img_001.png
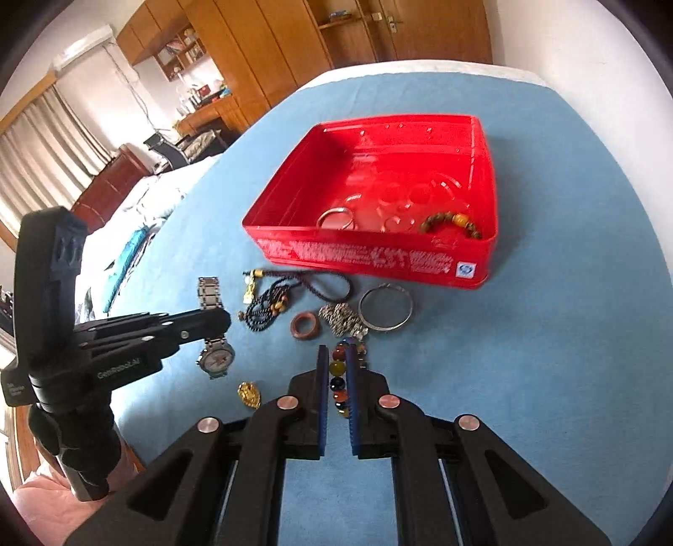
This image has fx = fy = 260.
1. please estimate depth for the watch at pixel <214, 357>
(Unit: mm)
The picture puts the watch at pixel <214, 357> at a depth of 160 mm.
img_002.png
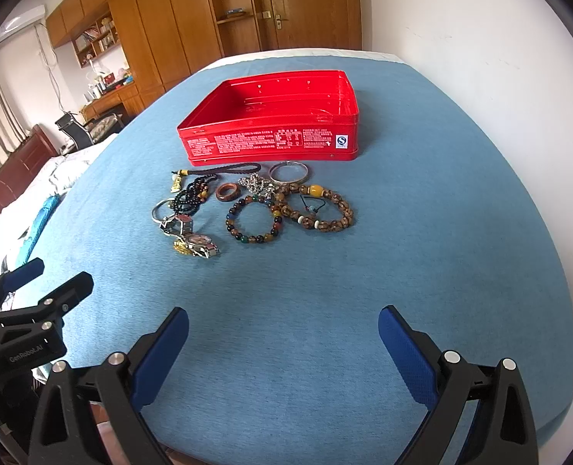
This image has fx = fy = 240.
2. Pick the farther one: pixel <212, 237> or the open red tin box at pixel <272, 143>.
In this photo, of pixel <212, 237> and the open red tin box at pixel <272, 143>, the more distant one is the open red tin box at pixel <272, 143>.
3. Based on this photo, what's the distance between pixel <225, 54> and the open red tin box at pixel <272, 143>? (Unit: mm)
Measured in 3D, the distance from pixel <225, 54> to the open red tin box at pixel <272, 143> is 2119 mm.
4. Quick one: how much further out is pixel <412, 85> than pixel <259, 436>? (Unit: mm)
Depth-wise, pixel <412, 85> exceeds pixel <259, 436> by 372 mm.
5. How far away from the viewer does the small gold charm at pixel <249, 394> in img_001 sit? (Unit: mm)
The camera is separated from the small gold charm at pixel <249, 394> in img_001 by 210 mm.
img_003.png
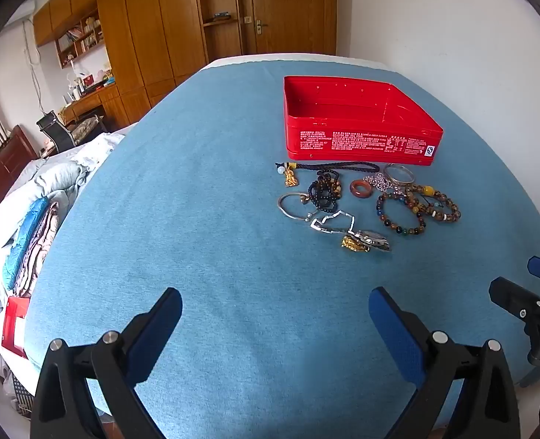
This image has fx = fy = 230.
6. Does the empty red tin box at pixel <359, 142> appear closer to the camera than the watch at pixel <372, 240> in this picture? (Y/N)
N
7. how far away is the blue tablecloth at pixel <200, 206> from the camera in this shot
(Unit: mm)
The z-distance from the camera to the blue tablecloth at pixel <200, 206> is 256 mm.
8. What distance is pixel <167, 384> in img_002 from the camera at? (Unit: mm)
The estimated depth of pixel <167, 384> in img_002 from the camera is 141 mm.
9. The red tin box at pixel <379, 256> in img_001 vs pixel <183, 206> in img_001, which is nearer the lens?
For the red tin box at pixel <379, 256> in img_001 versus pixel <183, 206> in img_001, closer to the camera is the red tin box at pixel <379, 256> in img_001.
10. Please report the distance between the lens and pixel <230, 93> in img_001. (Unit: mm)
As far as I can tell, pixel <230, 93> in img_001 is 1811 mm from the camera.
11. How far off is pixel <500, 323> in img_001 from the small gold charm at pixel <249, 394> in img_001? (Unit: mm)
As the crow flies, the small gold charm at pixel <249, 394> in img_001 to pixel <500, 323> in img_001 is 226 mm.
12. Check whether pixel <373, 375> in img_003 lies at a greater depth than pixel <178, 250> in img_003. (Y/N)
N
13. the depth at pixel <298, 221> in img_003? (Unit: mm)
Measured from the camera, pixel <298, 221> in img_003 is 232 mm away.
